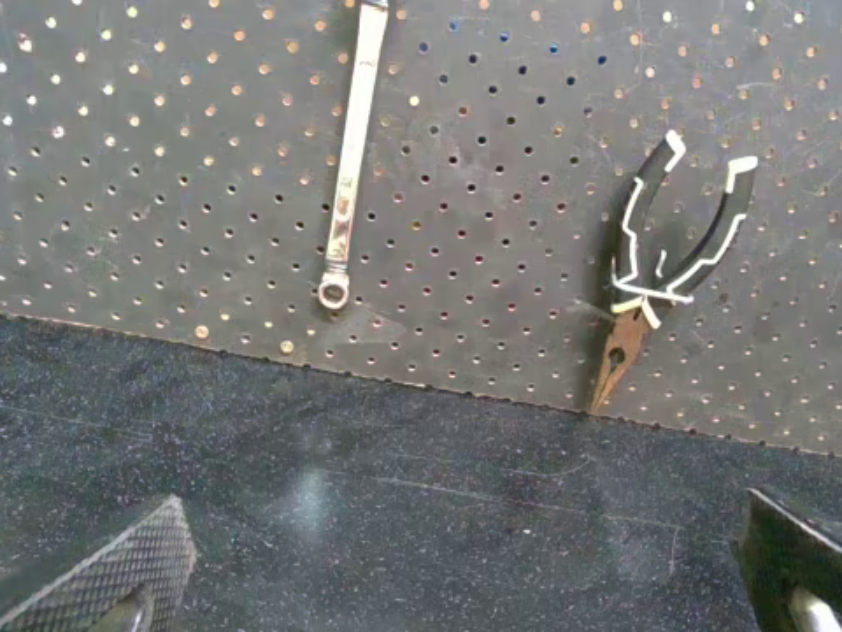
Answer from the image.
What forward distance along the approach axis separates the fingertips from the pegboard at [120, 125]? 9.0 in
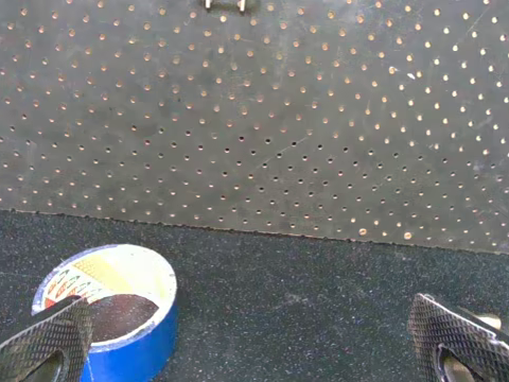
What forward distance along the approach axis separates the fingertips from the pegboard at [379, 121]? 9.9 in
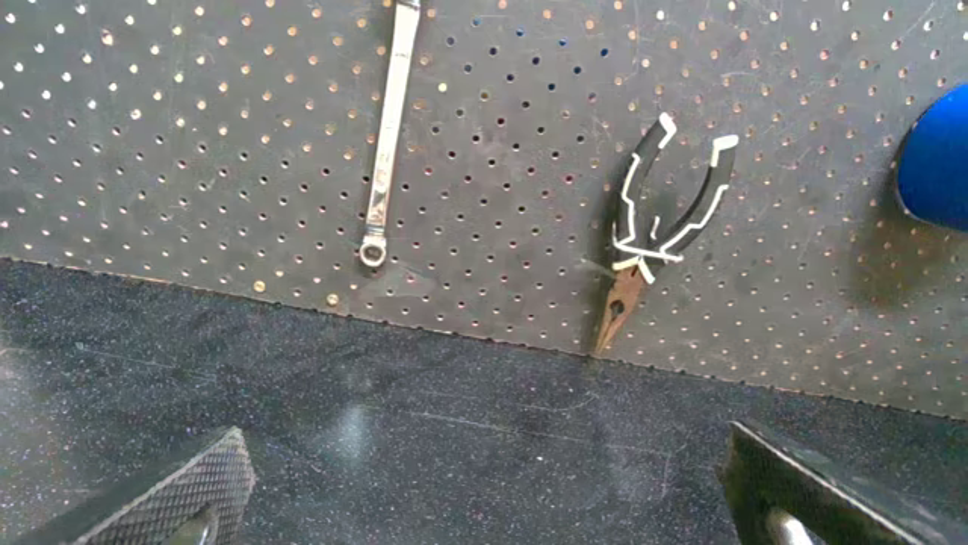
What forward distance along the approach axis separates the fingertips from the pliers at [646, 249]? 8.8 in
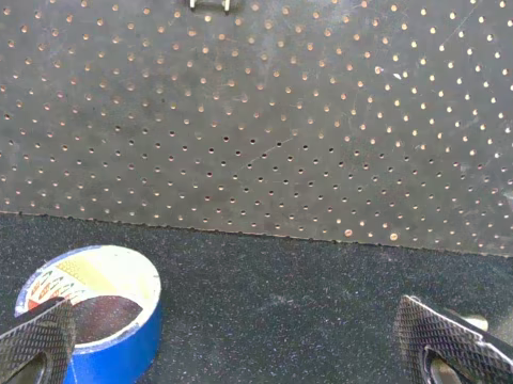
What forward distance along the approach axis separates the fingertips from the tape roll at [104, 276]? 5.5 in
